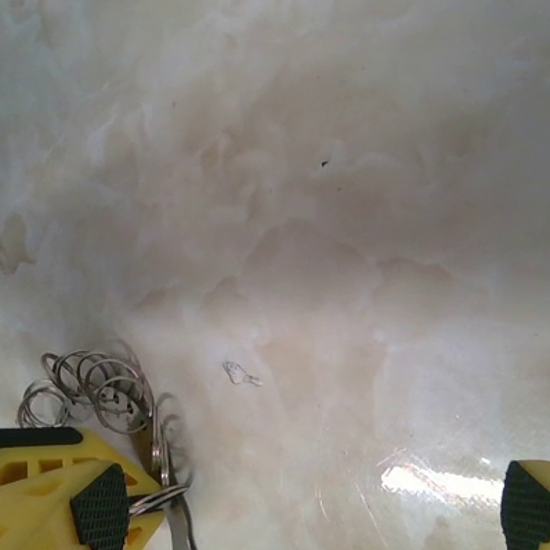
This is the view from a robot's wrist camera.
How much further along its pointing direction must the tool tip go to reach the level of the small scuff at (239, 376)? Report lengths in metres. Format: JSON Answer: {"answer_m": 0.073}
Operator check: the small scuff at (239, 376) left or right of TCP? Format: JSON Answer: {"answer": "left"}
